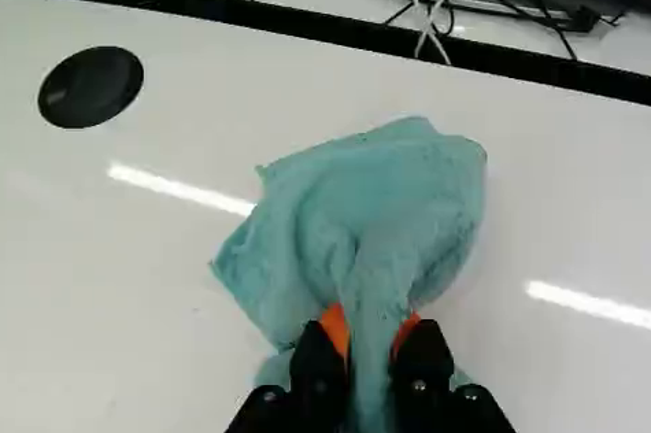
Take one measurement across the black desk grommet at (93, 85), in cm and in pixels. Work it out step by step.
Physical span ≈ 9.1 cm
Edges: (40, 112), (140, 62)
Span in pixels = √((140 - 40)² + (112 - 62)²) = 112 px
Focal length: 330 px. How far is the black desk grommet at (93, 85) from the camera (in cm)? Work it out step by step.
Depth = focal length · physical span / span in pixels = 330 · 9.1 / 112 = 26.8 cm
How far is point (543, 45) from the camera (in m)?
0.28
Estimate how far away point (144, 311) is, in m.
0.21
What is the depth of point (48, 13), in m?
0.30
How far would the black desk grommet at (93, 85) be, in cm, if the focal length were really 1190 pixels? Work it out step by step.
Depth = focal length · physical span / span in pixels = 1190 · 9.1 / 112 = 96.7 cm
